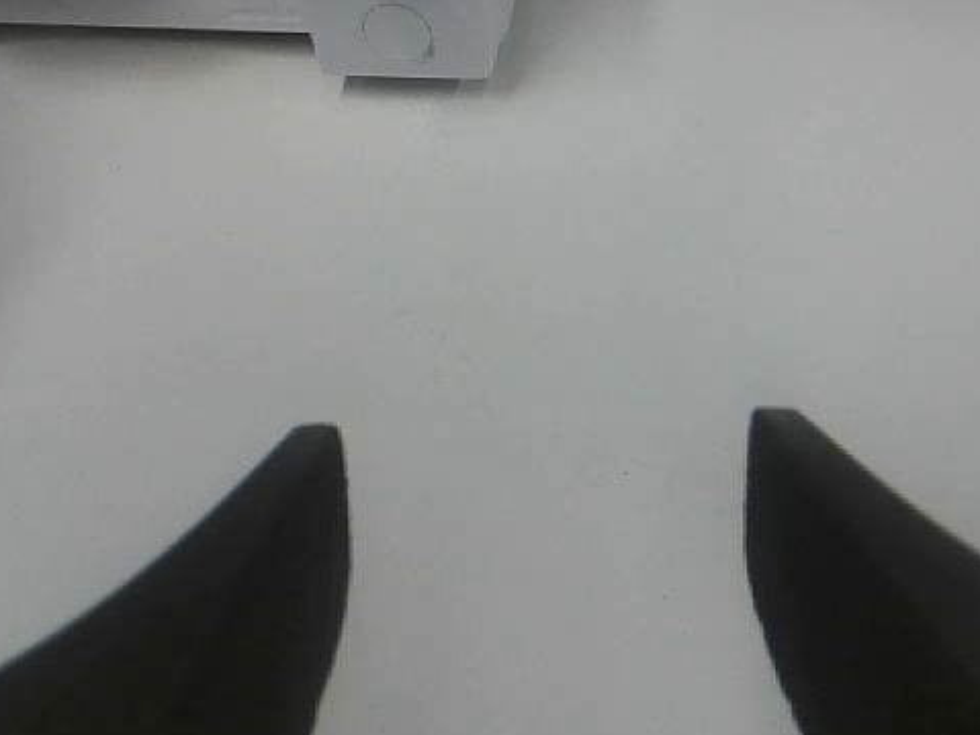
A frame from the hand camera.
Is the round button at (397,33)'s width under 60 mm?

Yes

